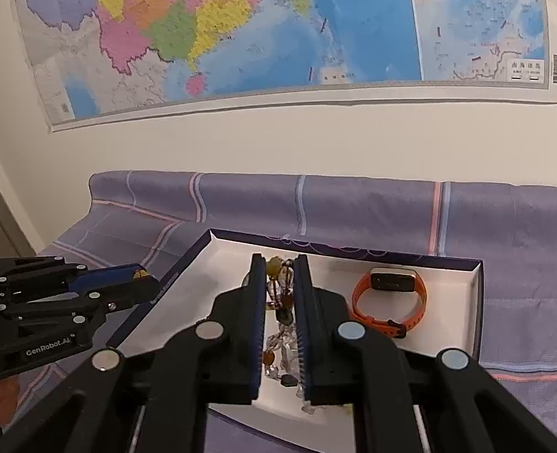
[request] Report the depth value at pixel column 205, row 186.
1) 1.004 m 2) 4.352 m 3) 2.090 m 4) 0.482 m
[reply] 4) 0.482 m
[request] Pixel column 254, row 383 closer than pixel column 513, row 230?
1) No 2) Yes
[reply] 2) Yes
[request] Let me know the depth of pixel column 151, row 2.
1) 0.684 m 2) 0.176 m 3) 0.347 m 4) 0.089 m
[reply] 3) 0.347 m
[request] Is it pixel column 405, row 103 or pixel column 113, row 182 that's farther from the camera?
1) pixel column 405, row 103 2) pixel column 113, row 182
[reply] 2) pixel column 113, row 182
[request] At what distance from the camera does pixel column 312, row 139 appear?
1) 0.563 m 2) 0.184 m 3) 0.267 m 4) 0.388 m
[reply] 4) 0.388 m
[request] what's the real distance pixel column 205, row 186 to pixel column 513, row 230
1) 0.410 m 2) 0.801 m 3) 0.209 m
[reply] 1) 0.410 m
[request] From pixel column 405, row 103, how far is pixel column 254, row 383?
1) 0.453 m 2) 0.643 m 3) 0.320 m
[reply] 3) 0.320 m
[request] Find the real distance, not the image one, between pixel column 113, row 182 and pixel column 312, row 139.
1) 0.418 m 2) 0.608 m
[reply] 1) 0.418 m
